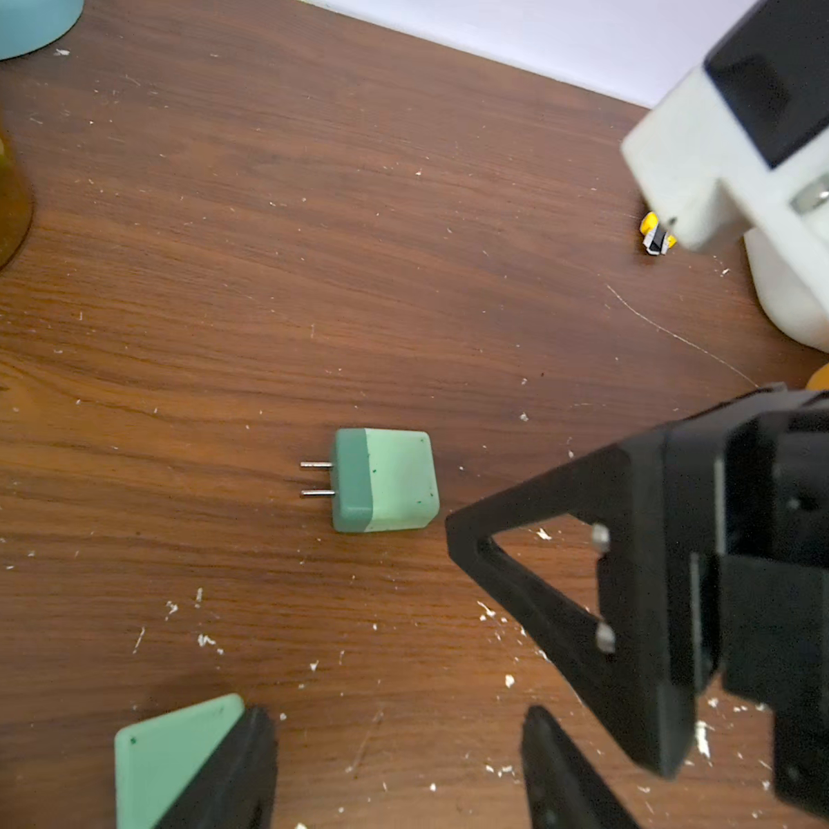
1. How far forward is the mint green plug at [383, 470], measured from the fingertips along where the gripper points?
About 121 mm, forward only.
